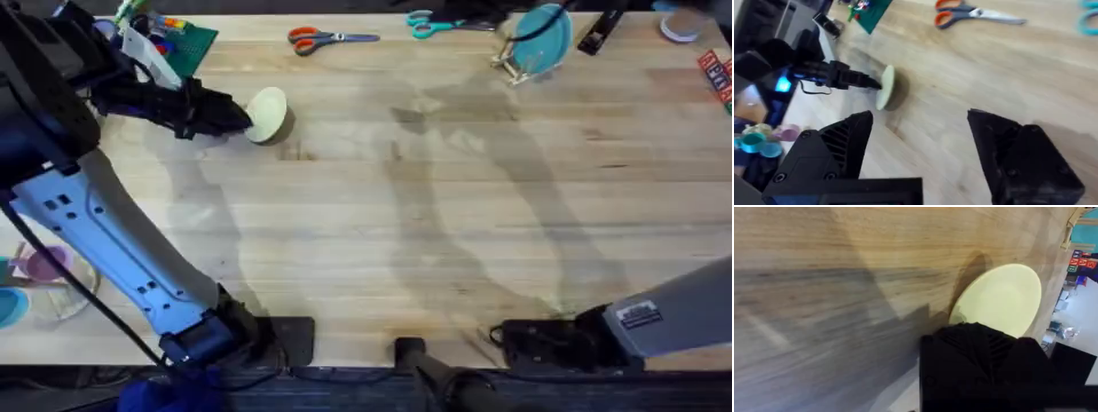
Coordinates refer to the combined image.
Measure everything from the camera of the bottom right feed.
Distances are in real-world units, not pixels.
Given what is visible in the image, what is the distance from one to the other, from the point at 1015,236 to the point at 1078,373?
2.51 meters

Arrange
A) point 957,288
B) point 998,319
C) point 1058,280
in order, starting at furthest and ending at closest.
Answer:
point 1058,280 > point 998,319 > point 957,288

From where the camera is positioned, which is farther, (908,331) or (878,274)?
(908,331)

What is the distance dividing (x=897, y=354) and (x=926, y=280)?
0.189ft

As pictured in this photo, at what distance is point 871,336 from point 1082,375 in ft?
8.81

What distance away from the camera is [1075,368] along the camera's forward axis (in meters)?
2.13

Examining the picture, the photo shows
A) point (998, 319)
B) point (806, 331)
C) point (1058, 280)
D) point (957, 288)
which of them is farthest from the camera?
point (1058, 280)

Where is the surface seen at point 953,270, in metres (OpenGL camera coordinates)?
(0.033, 0.034, -0.173)

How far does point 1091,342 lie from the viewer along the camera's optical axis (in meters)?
2.13

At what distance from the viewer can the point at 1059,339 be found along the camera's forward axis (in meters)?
2.28

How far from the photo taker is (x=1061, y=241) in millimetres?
556

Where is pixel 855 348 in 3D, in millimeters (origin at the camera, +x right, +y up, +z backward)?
(-34, -21, -118)

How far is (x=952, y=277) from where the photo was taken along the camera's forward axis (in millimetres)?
176

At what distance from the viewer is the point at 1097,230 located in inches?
21.38

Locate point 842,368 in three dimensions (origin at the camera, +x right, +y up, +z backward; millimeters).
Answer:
(-40, -32, -115)

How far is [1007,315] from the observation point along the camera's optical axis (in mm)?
216

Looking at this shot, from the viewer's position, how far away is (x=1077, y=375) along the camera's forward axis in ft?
6.92

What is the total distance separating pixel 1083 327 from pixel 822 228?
2.78 m

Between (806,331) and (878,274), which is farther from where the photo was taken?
(878,274)

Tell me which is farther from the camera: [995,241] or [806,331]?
[995,241]

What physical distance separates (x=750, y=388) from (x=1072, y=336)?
2.78 m

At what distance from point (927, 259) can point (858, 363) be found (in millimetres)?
81

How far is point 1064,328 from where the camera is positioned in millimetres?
2244
